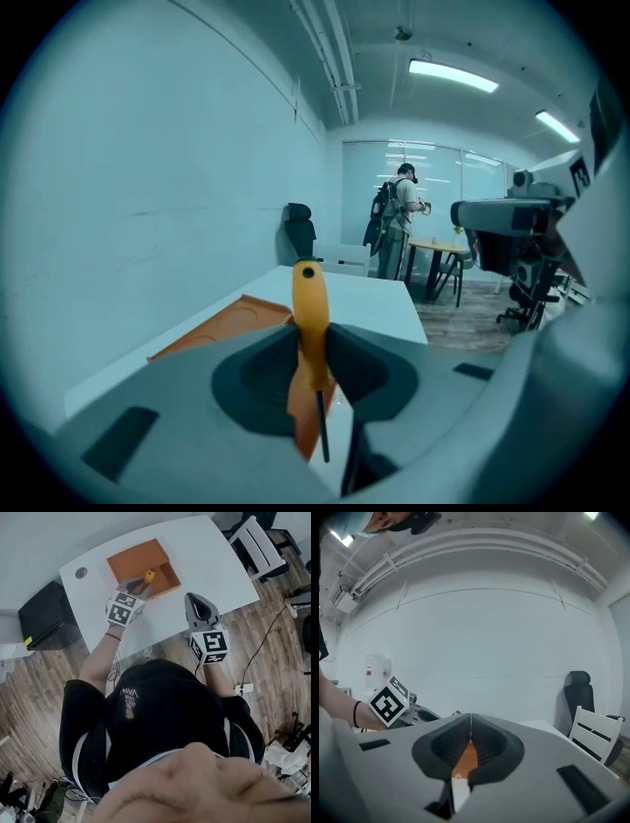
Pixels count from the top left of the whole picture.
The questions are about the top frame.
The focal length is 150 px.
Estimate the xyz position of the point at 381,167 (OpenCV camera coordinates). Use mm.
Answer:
(1157, -1444, 2180)

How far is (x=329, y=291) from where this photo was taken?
51.6cm

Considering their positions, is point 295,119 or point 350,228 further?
point 350,228

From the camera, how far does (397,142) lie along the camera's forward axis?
1981 millimetres

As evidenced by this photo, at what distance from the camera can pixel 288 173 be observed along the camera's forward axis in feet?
4.05

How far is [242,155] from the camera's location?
0.73 meters

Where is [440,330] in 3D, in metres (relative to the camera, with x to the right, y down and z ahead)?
(1.270, 0.791, 1.104)

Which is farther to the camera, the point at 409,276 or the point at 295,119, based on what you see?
the point at 409,276

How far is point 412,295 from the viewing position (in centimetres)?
179.0

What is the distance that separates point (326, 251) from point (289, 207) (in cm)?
63.4

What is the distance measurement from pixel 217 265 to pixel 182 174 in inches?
17.78

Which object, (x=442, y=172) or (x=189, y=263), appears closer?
(x=189, y=263)

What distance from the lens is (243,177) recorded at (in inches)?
30.42

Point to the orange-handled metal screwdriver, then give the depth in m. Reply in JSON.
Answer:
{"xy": [309, 294], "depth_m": 0.105}

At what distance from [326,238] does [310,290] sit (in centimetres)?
258.7

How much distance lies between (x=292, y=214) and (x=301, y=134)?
100.5 centimetres

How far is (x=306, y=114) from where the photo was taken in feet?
4.73

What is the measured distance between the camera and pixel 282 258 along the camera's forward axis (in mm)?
1279
